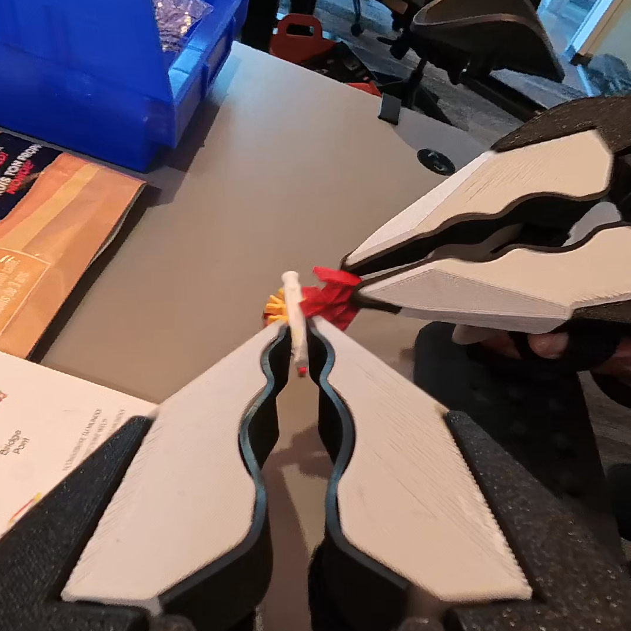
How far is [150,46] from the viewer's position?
238 millimetres

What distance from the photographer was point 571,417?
0.248m

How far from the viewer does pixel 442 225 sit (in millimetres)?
153

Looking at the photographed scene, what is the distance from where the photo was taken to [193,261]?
265 millimetres

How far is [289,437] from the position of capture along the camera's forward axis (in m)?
0.212

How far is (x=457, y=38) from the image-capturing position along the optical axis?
0.391 meters

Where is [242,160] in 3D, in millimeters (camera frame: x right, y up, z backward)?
(-51, 100, -340)

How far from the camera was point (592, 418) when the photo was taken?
1.432 metres

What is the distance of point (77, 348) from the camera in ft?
0.685

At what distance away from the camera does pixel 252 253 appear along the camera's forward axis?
28.3cm
